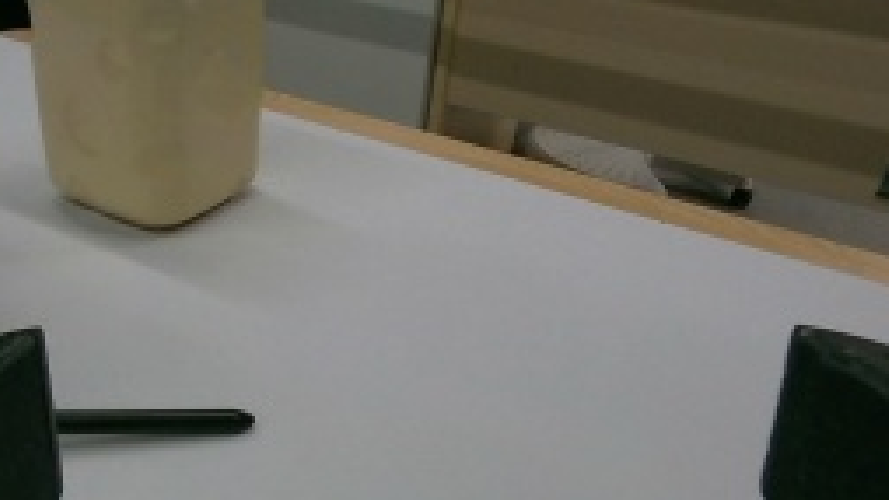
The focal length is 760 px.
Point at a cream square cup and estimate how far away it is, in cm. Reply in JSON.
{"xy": [148, 8], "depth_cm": 28.6}
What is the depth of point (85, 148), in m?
0.33
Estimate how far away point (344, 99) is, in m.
1.62
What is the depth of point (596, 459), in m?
0.24
